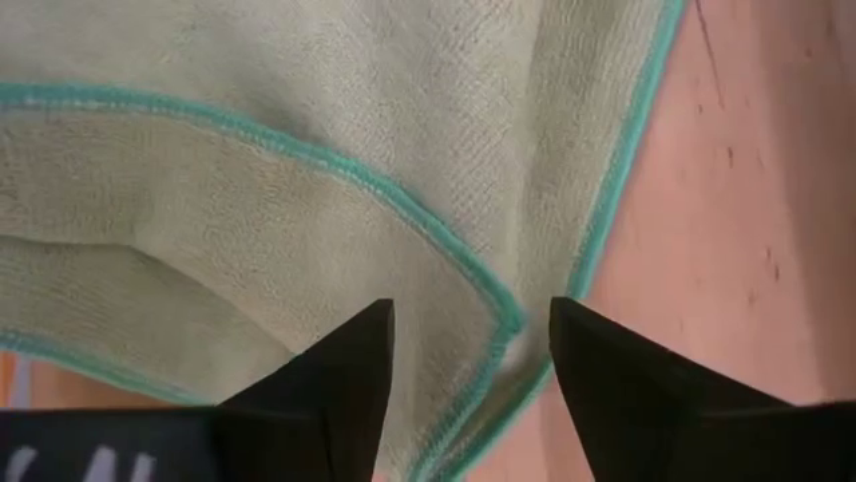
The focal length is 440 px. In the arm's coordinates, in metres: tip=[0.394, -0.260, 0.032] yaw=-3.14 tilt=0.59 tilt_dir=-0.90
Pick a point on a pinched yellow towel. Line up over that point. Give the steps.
Pinched yellow towel: at (206, 234)
Going straight down, the gripper lands at: (502, 310)
Error right in the image ≈ -0.098 m
Error up in the image ≈ 0.024 m
Image right, in the arm's axes = (cos(yaw), sin(yaw)) = (cos(-3.14), sin(-3.14)) = (-1.000, -0.002)
Image up, in the arm's axes = (-sin(yaw), cos(yaw)) = (0.002, -1.000)
Move = error right × image right + error up × image up = -0.098 × (-1.000, -0.002) + 0.024 × (0.002, -1.000) = (0.098, -0.024) m
Target = tip + move = (0.394, -0.260) + (0.098, -0.024) = (0.492, -0.284) m
Distance to move = √(0.098² + (-0.024)²) = 0.101 m
Lined up to begin with (within 0.02 m)? 0.101 ≥ 0.02, so no
